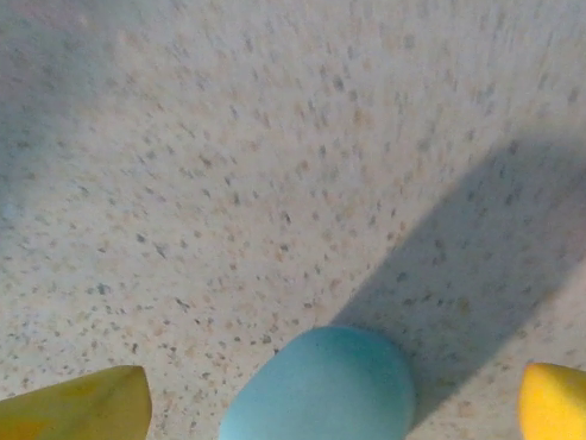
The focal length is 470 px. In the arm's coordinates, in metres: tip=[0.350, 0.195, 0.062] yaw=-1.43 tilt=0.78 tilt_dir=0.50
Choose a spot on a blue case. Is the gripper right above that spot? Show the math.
Blue case: at (319, 409)
Going straight down, the gripper lands at: (372, 378)
Gap right in the image ≈ -0.014 m
Gap up in the image ≈ -0.008 m
Image right, in the arm's axes = (cos(yaw), sin(yaw)) = (cos(-1.43), sin(-1.43)) = (0.140, -0.990)
Image up, in the arm's axes = (-sin(yaw), cos(yaw)) = (0.990, 0.140)
Move = gap right · image right + gap up · image up = -0.014 · (0.140, -0.990) + (-0.008) · (0.990, 0.140) = (-0.010, 0.013) m
New position = tip + move = (0.350, 0.195) + (-0.010, 0.013) = (0.340, 0.208) m
Length of the move = √((-0.010)² + 0.013²) = 0.016 m
Lined up (within 0.02 m)? 0.016 < 0.02, so yes
